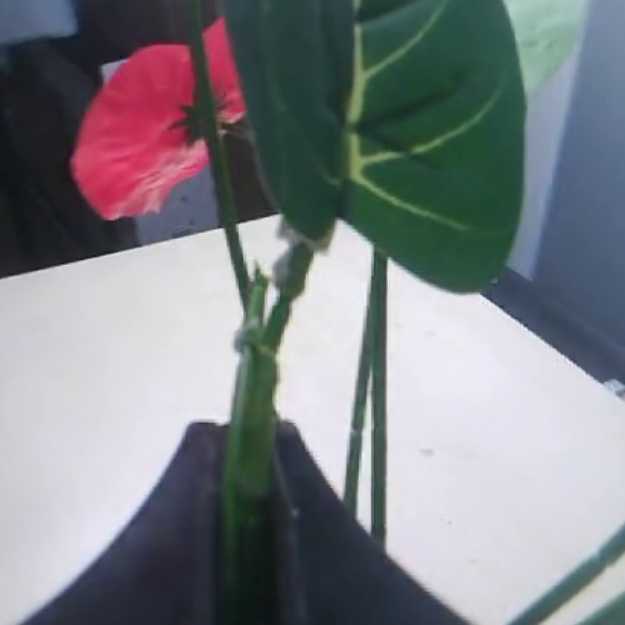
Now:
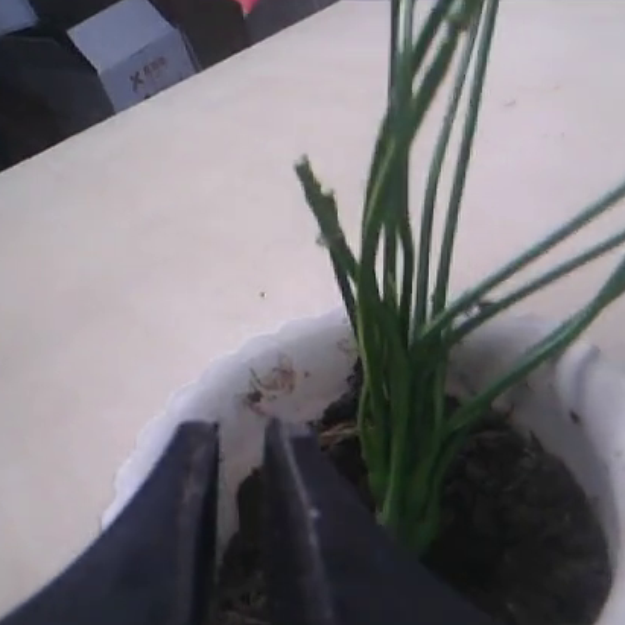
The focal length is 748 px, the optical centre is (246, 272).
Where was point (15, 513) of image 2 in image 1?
out of view
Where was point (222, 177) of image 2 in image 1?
[191, 404]
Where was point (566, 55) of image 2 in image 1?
[503, 404]
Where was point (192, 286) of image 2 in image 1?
hidden
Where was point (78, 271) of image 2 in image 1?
[42, 470]
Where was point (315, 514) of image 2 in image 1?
on the gripper
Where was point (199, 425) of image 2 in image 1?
on the gripper
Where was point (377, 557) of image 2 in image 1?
on the gripper
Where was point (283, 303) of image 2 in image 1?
hidden
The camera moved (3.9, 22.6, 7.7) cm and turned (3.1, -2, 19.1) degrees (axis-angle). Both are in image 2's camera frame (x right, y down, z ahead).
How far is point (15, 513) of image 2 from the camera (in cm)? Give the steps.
Match in image 1: out of view, so can't triangulate
Estimated depth: about 32.0 cm
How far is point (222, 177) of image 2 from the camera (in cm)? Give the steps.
Match in image 1: (191, 404)
Lens distortion: small
With the camera's turn undone = (191, 404) rotated by (-3.1, 2, -19.1) degrees = (270, 452)
Disparity in y = 452 - 177 = 275 px
Pixels from centre = 452 - 272 = 180 px
Depth = (focal length * move down - pixels from centre * move ahead) / disparity = (748 * 22.6 - 180 * 7.7) / 275 = (16904.8 - 1386) / 275 = 15518.8 / 275 = 56.4 cm
